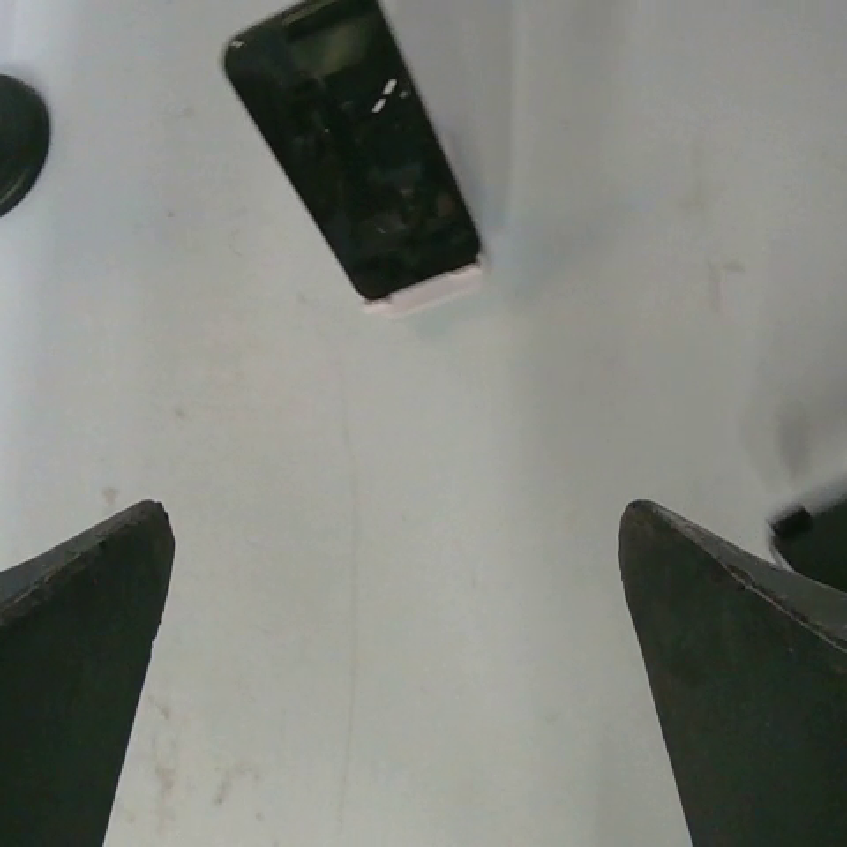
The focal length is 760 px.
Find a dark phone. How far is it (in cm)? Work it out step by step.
Pixel: (318, 71)
Edges: (291, 181), (425, 114)
Span in the image = √((425 - 291)² + (181 - 114)²) = 150 px
Real span ≈ 6.8 cm
Distance from the camera = focal length · real span / span in the image = 760 · 6.8 / 150 = 34.5 cm
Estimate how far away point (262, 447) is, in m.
0.452
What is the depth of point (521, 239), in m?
0.418
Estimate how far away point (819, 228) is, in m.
0.369
